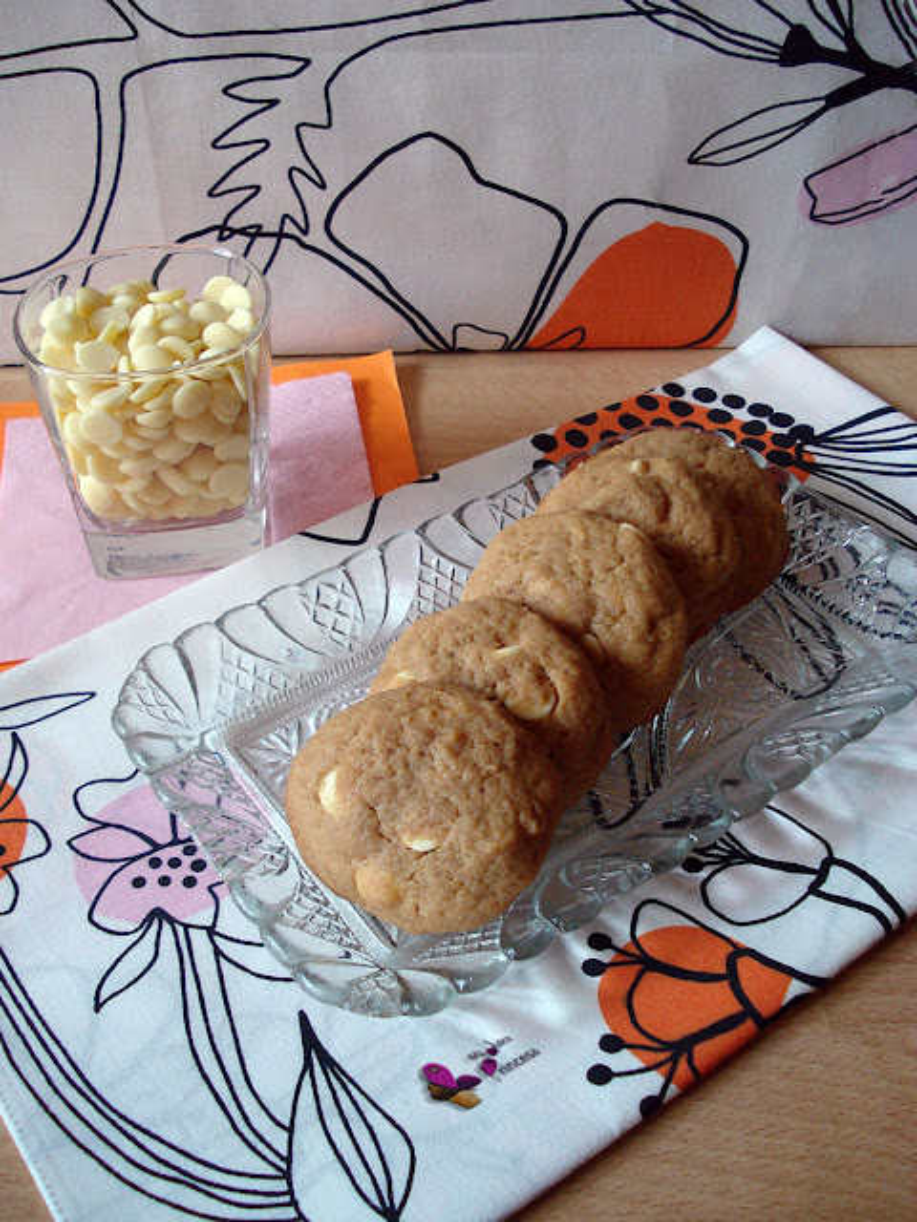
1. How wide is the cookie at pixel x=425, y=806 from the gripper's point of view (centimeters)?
7
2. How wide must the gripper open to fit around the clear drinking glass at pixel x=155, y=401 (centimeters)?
7
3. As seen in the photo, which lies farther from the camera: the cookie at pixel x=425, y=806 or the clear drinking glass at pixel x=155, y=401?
clear drinking glass
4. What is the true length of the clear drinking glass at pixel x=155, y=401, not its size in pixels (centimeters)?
10
